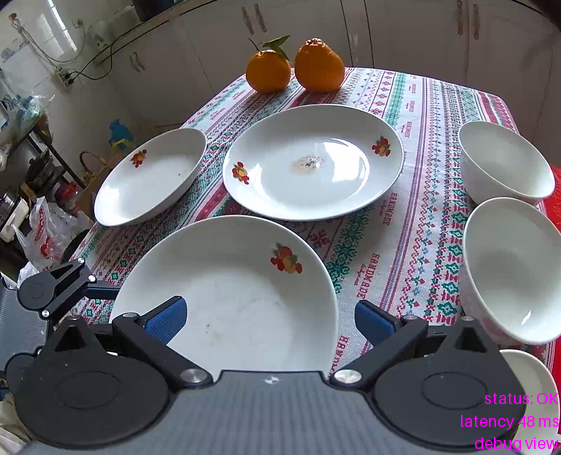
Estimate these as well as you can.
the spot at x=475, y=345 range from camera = 6.5 centimetres
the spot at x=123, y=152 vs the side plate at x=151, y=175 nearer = the side plate at x=151, y=175
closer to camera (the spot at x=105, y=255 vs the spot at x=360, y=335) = the spot at x=360, y=335
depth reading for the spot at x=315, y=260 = 17.4 centimetres
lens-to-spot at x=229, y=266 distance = 22.0 centimetres
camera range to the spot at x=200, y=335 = 19.6 centimetres
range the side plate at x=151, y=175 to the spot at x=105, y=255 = 13.8 centimetres
